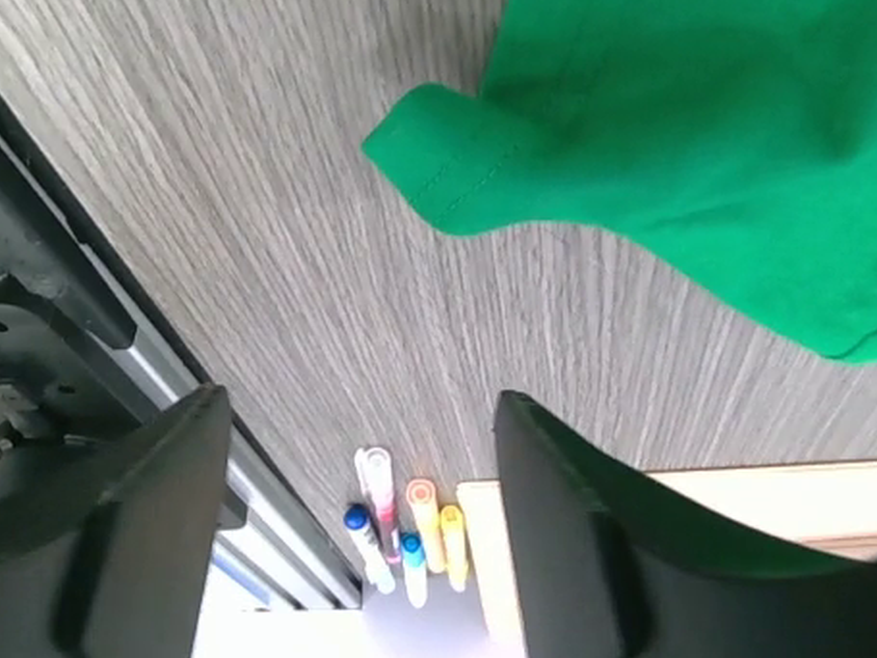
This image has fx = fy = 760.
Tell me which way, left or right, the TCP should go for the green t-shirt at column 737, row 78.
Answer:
Right
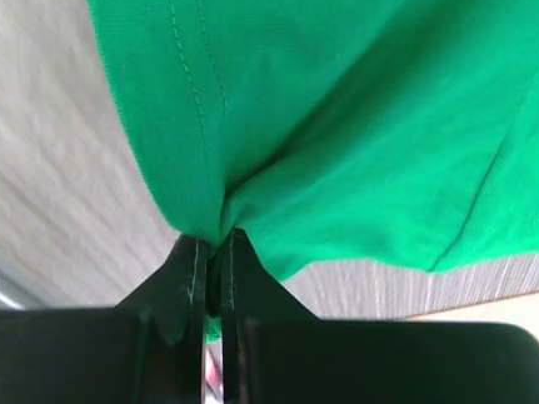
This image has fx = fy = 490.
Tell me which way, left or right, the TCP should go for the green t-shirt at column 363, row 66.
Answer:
Right
